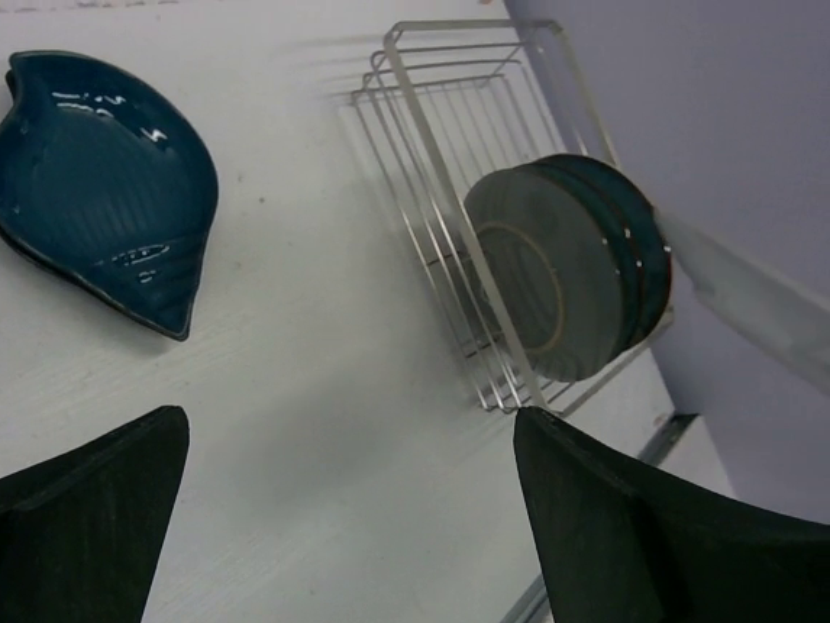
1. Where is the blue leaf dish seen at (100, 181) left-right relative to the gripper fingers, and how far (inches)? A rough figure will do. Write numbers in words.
Left by seven inches.
